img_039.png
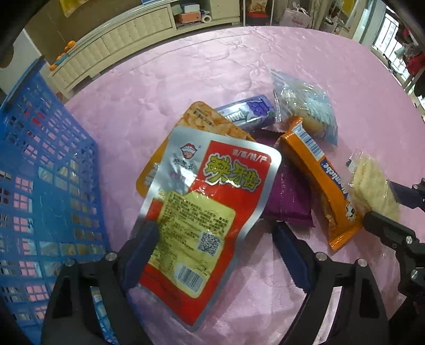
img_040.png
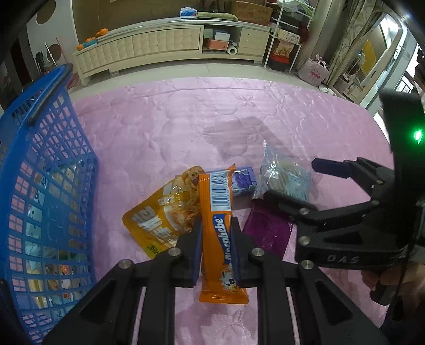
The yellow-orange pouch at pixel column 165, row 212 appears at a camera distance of 135 mm.
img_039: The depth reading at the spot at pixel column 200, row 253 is 88 mm.
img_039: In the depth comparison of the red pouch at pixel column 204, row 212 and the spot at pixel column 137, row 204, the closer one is the red pouch at pixel column 204, row 212.
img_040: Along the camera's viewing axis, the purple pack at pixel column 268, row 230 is 151 mm out.
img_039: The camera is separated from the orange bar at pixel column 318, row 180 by 89 mm.
